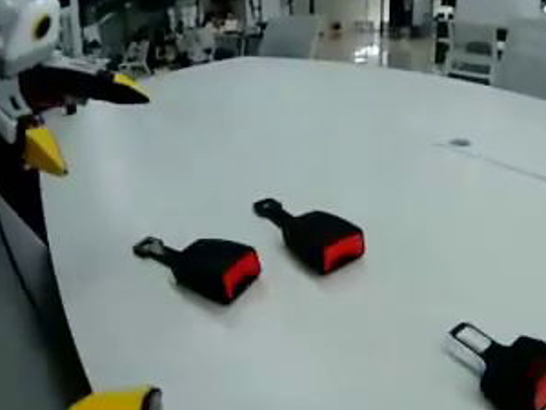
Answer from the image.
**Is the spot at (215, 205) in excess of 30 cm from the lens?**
yes

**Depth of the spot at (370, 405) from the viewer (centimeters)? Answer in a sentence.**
The range from the camera to the spot at (370, 405) is 20.9 cm.

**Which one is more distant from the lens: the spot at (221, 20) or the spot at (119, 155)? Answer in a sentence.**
In this photo, of the spot at (221, 20) and the spot at (119, 155), the more distant one is the spot at (221, 20).

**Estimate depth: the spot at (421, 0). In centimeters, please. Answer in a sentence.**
Seen from the camera, the spot at (421, 0) lies at a depth of 529.7 cm.

